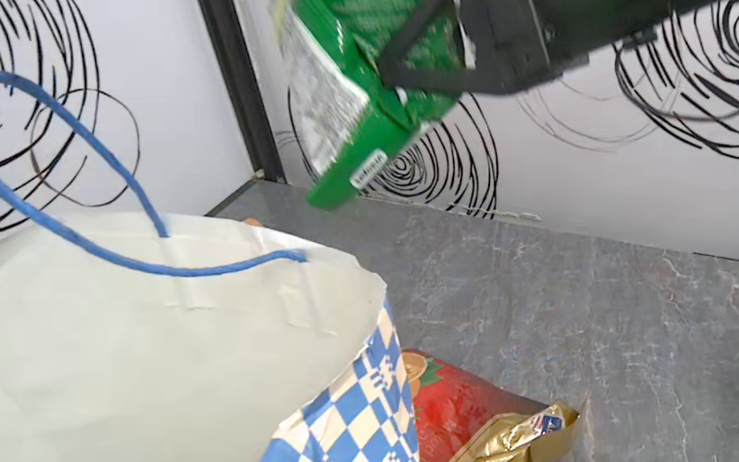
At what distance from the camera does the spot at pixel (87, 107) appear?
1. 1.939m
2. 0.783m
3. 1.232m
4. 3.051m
2
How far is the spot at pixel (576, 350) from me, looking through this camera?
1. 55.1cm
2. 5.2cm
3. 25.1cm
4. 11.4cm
1
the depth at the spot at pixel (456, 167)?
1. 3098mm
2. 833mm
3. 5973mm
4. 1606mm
2
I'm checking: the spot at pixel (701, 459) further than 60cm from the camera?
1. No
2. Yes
1
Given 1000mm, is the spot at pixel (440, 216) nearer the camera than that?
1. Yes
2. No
1
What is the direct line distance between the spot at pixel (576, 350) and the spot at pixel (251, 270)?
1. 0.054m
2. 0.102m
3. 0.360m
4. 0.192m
3
